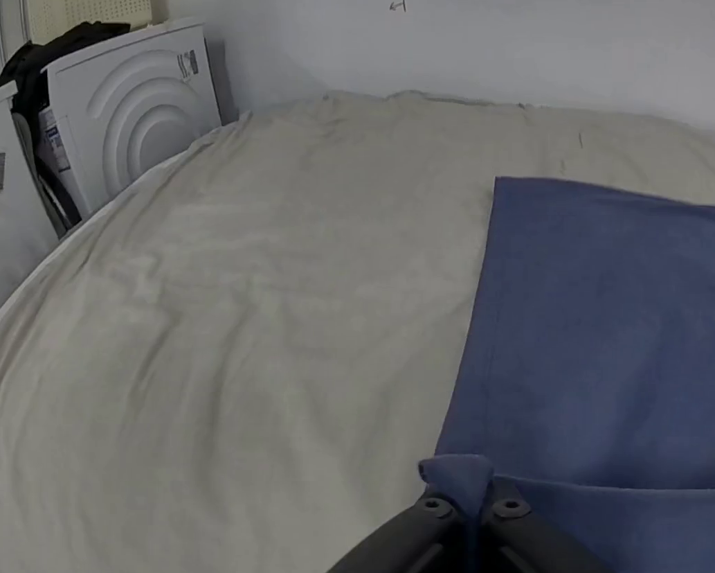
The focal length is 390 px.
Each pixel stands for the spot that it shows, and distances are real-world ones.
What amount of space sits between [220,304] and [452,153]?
0.39 metres

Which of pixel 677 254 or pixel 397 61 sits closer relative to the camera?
pixel 677 254

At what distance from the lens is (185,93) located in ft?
3.41

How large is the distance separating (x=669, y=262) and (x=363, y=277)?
0.28 meters

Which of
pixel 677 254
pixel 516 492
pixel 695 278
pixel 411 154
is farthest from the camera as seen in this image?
pixel 411 154

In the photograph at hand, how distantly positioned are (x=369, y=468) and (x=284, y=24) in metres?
1.26

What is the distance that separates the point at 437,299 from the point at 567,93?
34.89 inches

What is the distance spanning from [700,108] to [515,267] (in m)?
0.95

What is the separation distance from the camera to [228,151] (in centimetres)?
76.0

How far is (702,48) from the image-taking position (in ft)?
1.98

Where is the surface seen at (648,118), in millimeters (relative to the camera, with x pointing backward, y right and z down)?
(-697, 653, -420)

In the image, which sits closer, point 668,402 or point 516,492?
point 516,492

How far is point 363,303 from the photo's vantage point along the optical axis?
321mm

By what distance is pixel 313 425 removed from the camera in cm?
24.0

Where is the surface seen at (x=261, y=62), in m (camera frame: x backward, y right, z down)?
(-1.162, -0.354, -0.714)

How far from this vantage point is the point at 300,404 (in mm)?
256

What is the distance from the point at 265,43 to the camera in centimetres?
112.0

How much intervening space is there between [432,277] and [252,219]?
0.26 metres

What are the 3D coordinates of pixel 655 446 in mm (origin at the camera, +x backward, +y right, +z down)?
(-160, 159, 91)

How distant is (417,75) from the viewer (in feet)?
3.29

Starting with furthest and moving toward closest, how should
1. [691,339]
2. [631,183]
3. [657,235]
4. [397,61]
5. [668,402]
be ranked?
[397,61]
[631,183]
[657,235]
[691,339]
[668,402]

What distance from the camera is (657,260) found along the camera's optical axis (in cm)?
27.3
